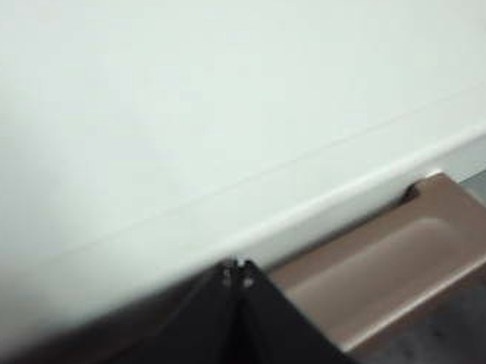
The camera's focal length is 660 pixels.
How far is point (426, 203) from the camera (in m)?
0.17
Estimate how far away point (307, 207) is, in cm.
15.1
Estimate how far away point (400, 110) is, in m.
0.18
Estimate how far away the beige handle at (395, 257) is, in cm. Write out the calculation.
Real span ≈ 2.4 cm
Endpoints: (372, 219), (425, 307)
Apparent span = √((425 − 372)² + (307 − 219)²) = 103 px
Distance from the camera = focal length × real span / apparent span = 660 × 2.4 / 103 = 15.4 cm
